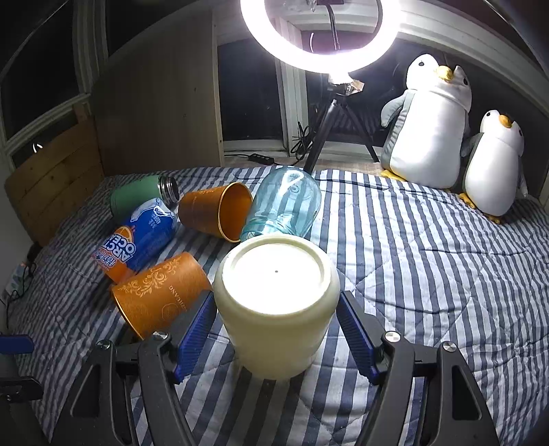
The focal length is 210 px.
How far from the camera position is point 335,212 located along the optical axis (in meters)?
0.295

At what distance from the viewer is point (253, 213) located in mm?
238

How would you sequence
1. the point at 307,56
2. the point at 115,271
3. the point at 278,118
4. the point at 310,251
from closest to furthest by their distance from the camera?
1. the point at 310,251
2. the point at 115,271
3. the point at 307,56
4. the point at 278,118

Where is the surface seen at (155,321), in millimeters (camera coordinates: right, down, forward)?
(-102, 72, 148)

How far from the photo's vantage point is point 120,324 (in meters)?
0.188

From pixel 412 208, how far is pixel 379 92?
0.933 ft

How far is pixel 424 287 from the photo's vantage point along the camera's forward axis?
18.8 cm

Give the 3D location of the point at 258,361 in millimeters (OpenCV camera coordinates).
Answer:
(-11, 80, 119)

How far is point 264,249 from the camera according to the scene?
12.4 cm

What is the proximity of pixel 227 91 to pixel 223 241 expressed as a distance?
17.13 inches

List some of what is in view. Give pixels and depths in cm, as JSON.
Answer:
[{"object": "bed", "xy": [429, 274], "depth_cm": 19.7}]

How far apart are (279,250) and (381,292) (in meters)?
0.138

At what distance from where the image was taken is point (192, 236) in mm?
290

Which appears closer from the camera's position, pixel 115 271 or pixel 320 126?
pixel 115 271

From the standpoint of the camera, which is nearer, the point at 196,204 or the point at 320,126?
the point at 196,204

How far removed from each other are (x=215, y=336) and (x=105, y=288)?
0.659 ft

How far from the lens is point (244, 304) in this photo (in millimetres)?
94

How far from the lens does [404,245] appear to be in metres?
0.236
